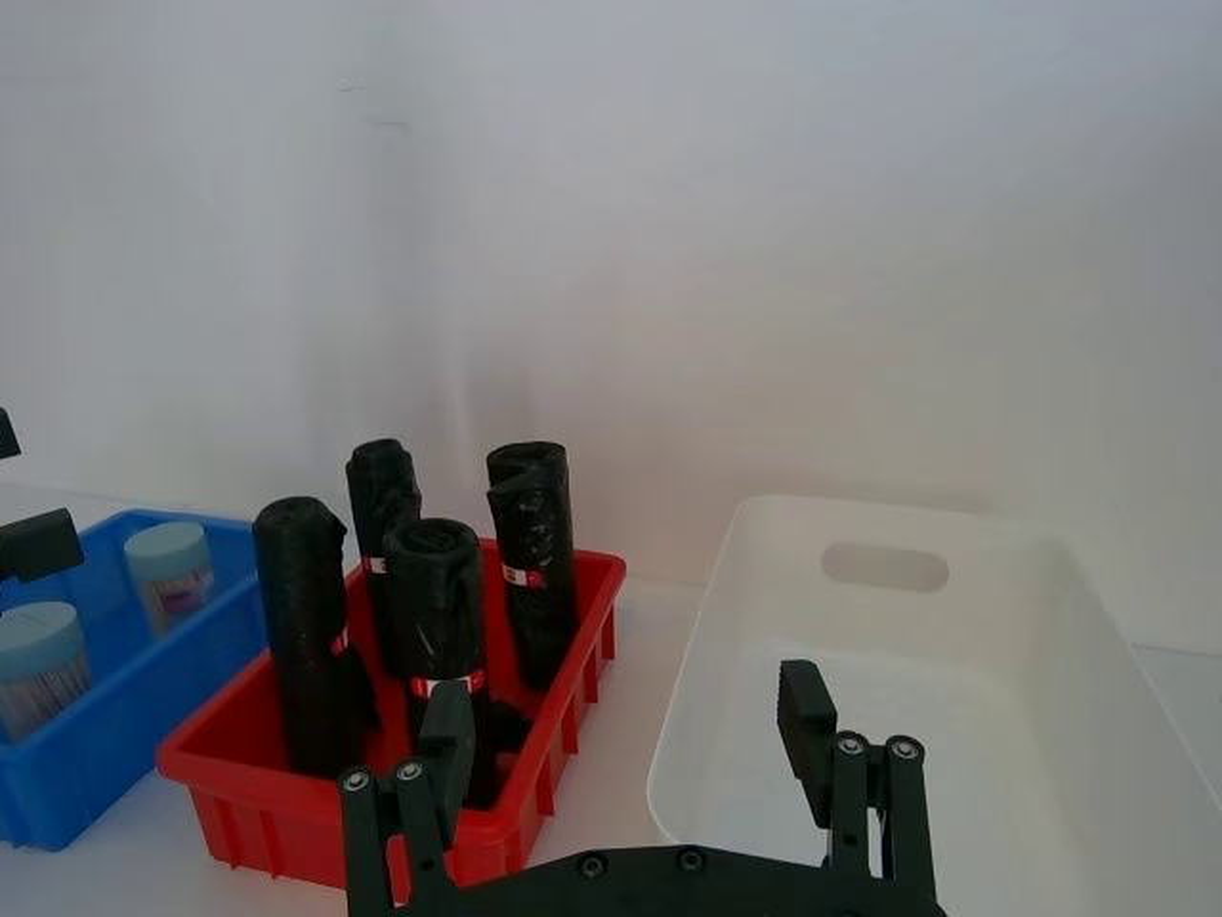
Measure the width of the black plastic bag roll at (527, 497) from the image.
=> Around 1.6 in, I'd say.
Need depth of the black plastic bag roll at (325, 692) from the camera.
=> 15.4 in from the camera.
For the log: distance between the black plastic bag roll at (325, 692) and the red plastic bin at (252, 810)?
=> Close to 2.5 in.
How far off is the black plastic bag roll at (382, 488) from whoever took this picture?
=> Depth: 17.7 in.
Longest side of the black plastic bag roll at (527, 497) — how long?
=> About 6.2 in.
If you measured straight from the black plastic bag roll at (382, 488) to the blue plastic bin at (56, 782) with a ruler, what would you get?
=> Close to 8.4 in.
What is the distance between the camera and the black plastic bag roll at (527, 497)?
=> Looks like 16.9 in.
